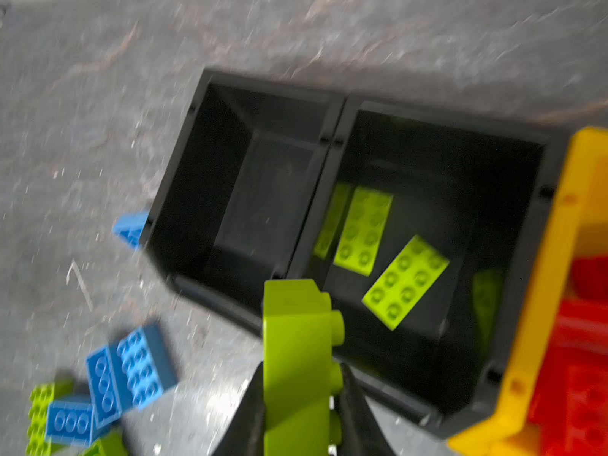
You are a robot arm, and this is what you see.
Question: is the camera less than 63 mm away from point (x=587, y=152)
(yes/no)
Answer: No.

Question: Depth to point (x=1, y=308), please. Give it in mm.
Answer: 347 mm.

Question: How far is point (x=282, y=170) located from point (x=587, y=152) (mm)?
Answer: 207 mm.

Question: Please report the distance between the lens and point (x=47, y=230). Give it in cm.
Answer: 34.4 cm.

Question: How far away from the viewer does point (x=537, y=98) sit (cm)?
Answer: 20.6 cm.

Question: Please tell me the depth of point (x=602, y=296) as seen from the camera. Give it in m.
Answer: 0.154 m.

